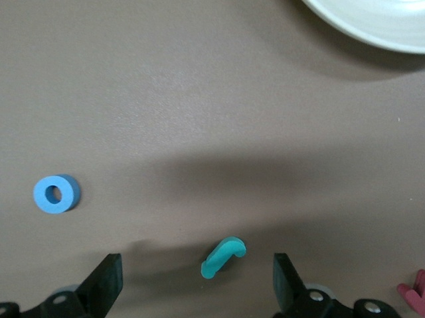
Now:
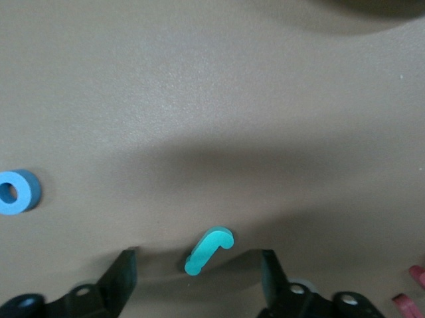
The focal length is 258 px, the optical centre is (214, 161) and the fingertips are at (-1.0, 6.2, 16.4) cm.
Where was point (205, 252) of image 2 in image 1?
[220, 259]
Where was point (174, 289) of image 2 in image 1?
[189, 290]
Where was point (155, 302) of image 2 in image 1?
[170, 301]
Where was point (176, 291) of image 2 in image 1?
[191, 292]
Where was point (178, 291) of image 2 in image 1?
[192, 293]
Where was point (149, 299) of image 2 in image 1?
[165, 298]
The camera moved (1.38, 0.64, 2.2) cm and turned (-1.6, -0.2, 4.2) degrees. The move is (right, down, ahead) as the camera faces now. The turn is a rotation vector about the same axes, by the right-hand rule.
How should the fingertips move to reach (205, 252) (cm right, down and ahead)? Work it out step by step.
Match in image 1: (220, 259)
Lens distortion: small
With the camera's turn undone = (220, 259) rotated by (1.6, 0.2, -4.2) degrees = (228, 250)
Shift in x = 228 - 205 = 23 px
Pixels from centre = 228 - 214 = 14 px
Depth = (focal length * move right - pixels from centre * move ahead) / shift = (258 * 1.38 - 14 * 2.2) / 23 = (356.04 - 30.8) / 23 = 325.24 / 23 = 14.1 cm
Right of the camera = (x - centre x) * depth / focal length = (205 - 214) * 14.1 / 258 = -0.5 cm
Down from the camera = (y - centre y) * depth / focal length = (252 - 161) * 14.1 / 258 = 5.0 cm
Offset = (right, down, depth) - fingertips = (-0.5, 5.0, 14.1) - (-1.0, 6.2, 16.4) = (0.5, -1.2, -2.3) cm
Between the fingers? maybe
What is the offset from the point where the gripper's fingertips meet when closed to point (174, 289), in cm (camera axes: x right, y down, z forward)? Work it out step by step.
Match in image 1: (189, 290)
Lens distortion: small
With the camera's turn undone = (189, 290) rotated by (1.6, 0.2, -4.2) degrees = (199, 283)
Shift in x = 199 - 174 = 25 px
Pixels from centre = 199 - 214 = -15 px
Depth = (focal length * move right - pixels from centre * move ahead) / shift = (258 * 1.38 - (-15) * 2.2) / 25 = (356.04 - (-33)) / 25 = 389.04 / 25 = 15.6 cm
Right of the camera = (x - centre x) * depth / focal length = (174 - 214) * 15.6 / 258 = -2.4 cm
Down from the camera = (y - centre y) * depth / focal length = (289 - 161) * 15.6 / 258 = 7.7 cm
Offset = (right, down, depth) - fingertips = (-2.4, 7.7, 15.6) - (-1.0, 6.2, 16.4) = (-1.4, 1.5, -0.8) cm
Between the fingers? maybe
